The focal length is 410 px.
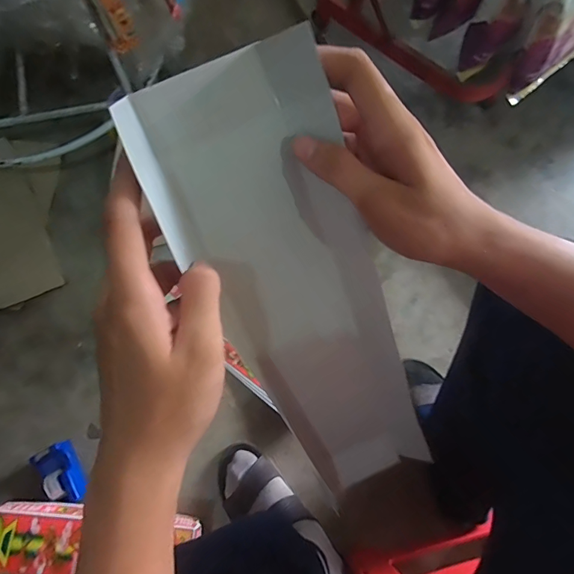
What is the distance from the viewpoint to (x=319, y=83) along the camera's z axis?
23.5 centimetres

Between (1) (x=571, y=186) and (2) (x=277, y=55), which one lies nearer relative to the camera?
(2) (x=277, y=55)

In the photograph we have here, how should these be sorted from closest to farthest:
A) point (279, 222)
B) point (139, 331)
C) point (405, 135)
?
point (139, 331) → point (405, 135) → point (279, 222)

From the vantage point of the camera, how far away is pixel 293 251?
0.288m

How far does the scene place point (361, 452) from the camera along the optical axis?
38.9 cm

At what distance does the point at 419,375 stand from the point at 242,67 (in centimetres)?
62.5

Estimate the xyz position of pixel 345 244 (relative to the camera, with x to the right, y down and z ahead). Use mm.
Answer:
(42, -31, 296)

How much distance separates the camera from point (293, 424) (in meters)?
0.361

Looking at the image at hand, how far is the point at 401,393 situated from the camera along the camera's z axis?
34.7cm

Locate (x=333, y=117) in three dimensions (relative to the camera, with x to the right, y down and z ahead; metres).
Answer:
(0.028, -0.101, 0.244)

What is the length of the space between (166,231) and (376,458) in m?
0.300

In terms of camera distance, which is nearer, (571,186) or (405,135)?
(405,135)

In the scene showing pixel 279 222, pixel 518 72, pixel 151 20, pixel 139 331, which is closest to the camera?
pixel 139 331

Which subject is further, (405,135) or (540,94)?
(540,94)

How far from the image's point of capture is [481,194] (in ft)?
3.056

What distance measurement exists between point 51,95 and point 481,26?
88.6cm

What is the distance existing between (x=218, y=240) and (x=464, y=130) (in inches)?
33.95

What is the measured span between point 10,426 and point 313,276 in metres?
0.726

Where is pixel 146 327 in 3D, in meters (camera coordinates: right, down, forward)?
(-0.070, 0.020, 0.203)

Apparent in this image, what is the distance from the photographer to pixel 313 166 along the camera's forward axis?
0.814ft

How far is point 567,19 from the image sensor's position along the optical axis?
544 mm

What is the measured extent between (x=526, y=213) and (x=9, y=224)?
1.114 metres

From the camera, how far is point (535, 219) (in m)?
0.910
